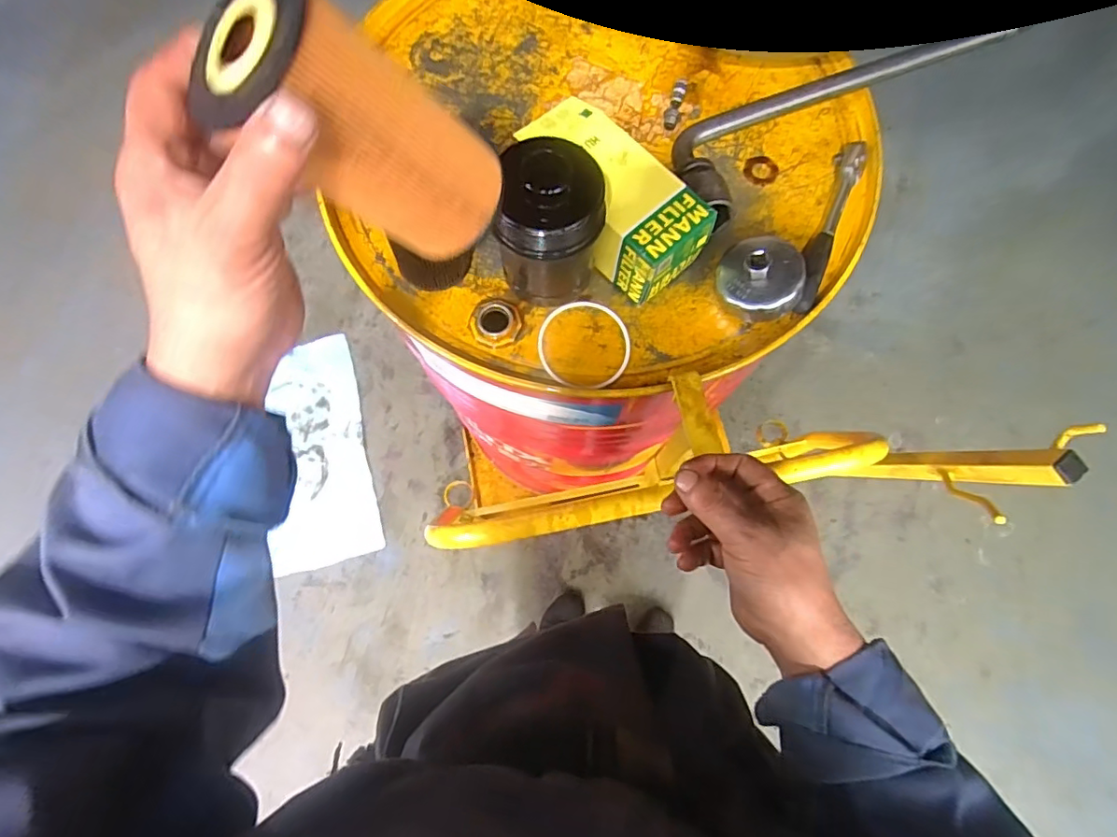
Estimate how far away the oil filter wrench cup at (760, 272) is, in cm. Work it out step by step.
Edge pixels: (715, 278), (806, 278)
Real size ≈ 8.2 cm
Size in the image = 806 - 715 = 91 px
Focal length ≈ 550 px
Depth = focal length * real size / size in the image = 550 * 8.2 / 91 = 49.6 cm
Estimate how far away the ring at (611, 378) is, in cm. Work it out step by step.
Edge pixels: (536, 345), (631, 345)
Real size ≈ 8.9 cm
Size in the image = 631 - 536 = 95 px
Depth = focal length * real size / size in the image = 550 * 8.9 / 95 = 51.5 cm
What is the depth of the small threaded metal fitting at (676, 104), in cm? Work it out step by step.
Edge pixels: (682, 78), (667, 130)
Real size ≈ 5.7 cm
Size in the image = sqrt((682 - 667)^2 + (130 - 78)^2) = 54 px
Depth = focal length * real size / size in the image = 550 * 5.7 / 54 = 58.1 cm
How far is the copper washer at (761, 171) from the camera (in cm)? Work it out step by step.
Edge pixels: (742, 171), (779, 171)
Real size ≈ 3.8 cm
Size in the image = 779 - 742 = 37 px
Depth = focal length * real size / size in the image = 550 * 3.8 / 37 = 56.5 cm
